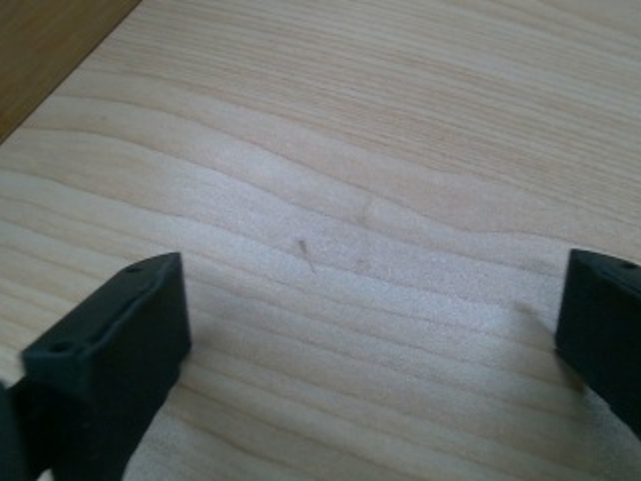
measured depth of point (169, 245) ... 0.113 m
point (457, 57) vs point (529, 319) farther ... Point (457, 57)
depth diff point (491, 145) - point (143, 373) ... 0.056 m
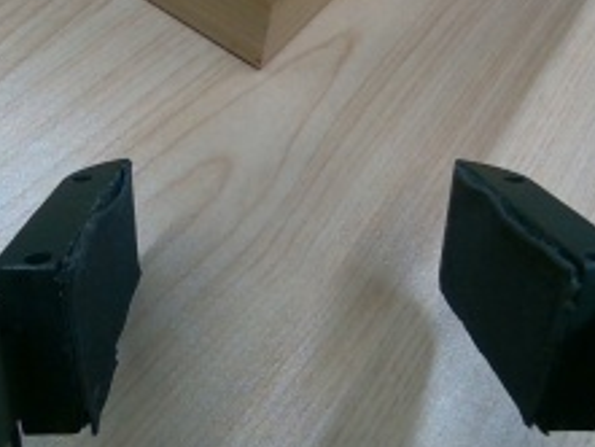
measured depth of point (450, 144) ... 0.134 m
point (232, 79) vs point (63, 335) farther ... Point (232, 79)
depth diff point (340, 324) - point (542, 378) ... 0.040 m
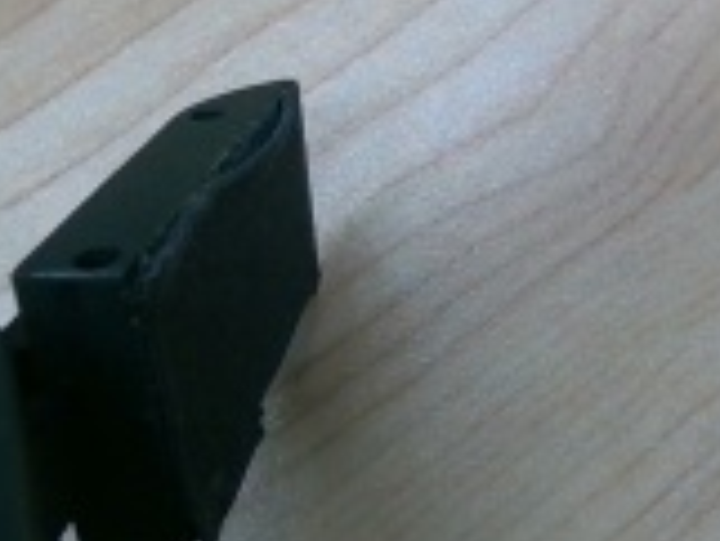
measured depth of point (485, 342) ... 0.101 m
point (207, 33) vs point (154, 181) farther ... Point (207, 33)
